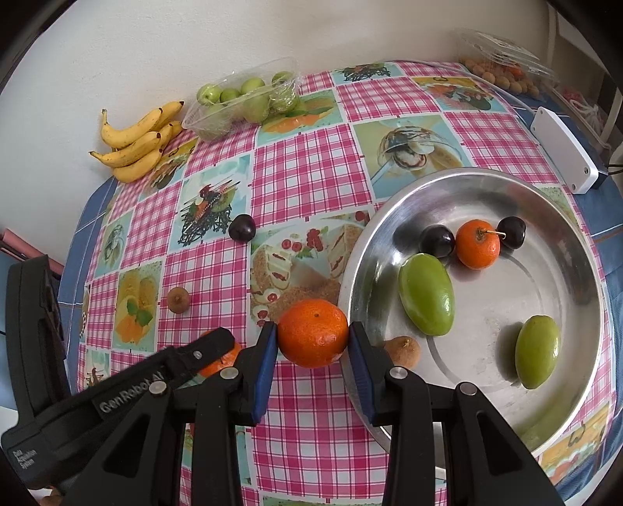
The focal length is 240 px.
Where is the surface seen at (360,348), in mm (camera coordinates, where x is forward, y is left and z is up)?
(92, -20, -33)

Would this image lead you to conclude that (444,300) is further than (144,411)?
Yes

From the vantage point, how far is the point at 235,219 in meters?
0.213

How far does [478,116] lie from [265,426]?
0.403 m

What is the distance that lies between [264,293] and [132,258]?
0.780 ft

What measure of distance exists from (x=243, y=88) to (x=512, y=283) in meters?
0.437

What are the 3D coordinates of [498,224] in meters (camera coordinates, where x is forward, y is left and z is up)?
(0.151, -0.156, 0.036)

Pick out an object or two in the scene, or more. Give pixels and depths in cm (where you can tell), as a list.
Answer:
- white box (565, 150)
- brown fruit (403, 350): 13.5 cm
- small tangerine (477, 243): 13.3 cm
- silver bowl (565, 273)

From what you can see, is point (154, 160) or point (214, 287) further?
point (154, 160)

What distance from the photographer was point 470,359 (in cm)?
13.4

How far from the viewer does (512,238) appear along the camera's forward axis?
0.137 meters

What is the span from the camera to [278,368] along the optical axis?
0.173 m

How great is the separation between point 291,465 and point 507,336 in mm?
193

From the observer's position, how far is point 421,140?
0.684ft

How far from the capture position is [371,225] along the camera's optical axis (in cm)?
15.8

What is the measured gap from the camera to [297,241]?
0.678ft

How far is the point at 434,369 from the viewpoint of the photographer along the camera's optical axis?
5.50 inches

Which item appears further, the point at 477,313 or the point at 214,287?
the point at 214,287
